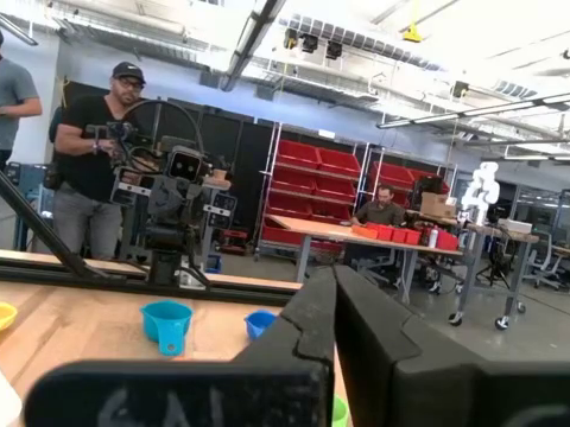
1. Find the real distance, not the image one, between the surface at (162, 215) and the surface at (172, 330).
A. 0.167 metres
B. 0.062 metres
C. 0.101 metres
A.
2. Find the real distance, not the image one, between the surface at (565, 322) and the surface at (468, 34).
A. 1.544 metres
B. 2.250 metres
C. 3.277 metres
C.
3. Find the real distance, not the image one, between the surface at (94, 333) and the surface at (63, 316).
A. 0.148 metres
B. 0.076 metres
B.
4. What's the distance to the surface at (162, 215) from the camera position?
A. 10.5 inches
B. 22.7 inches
B.
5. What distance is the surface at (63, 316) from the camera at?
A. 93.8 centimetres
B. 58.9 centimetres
B.
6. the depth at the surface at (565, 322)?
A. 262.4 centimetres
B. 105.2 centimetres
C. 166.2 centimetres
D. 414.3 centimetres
D.
